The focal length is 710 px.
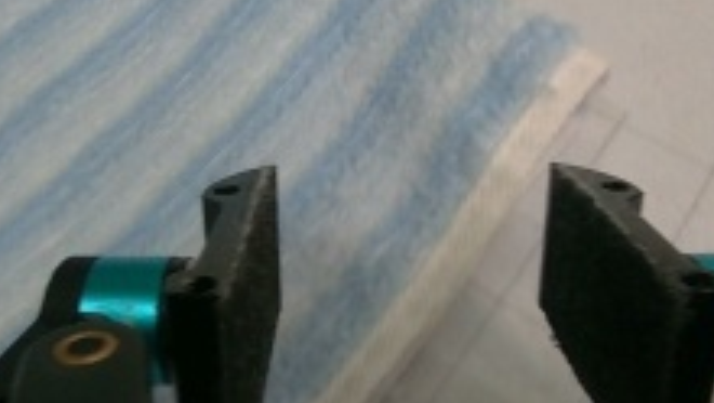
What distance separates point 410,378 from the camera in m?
0.116

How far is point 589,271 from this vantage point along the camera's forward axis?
3.42 inches

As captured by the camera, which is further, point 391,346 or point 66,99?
point 66,99

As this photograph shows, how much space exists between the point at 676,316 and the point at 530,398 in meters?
0.050

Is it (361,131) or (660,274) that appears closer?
(660,274)

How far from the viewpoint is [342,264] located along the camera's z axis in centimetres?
12.7

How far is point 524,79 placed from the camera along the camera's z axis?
0.147 metres

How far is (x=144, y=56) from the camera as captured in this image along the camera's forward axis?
0.154m

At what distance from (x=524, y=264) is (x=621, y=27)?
0.066 meters

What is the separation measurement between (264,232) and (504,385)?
0.165ft

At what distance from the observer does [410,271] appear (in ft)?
0.415

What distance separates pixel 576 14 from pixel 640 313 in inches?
4.05

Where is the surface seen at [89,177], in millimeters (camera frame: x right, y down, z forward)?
(-53, -5, 137)

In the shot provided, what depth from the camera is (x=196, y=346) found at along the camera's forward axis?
7.2 cm

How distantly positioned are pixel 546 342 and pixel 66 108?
0.349 feet

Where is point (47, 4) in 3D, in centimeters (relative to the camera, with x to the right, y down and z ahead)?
(-7.3, -4.6, 16.3)

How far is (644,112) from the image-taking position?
0.146 m

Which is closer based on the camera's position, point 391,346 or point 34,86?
point 391,346

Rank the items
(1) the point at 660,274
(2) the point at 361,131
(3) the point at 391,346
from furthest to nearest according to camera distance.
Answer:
(2) the point at 361,131
(3) the point at 391,346
(1) the point at 660,274

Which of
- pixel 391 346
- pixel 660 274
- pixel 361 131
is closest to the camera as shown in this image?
pixel 660 274

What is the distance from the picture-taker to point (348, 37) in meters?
0.157

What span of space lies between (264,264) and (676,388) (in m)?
0.049

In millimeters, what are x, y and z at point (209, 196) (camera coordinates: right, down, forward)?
(-20, -1, 94)
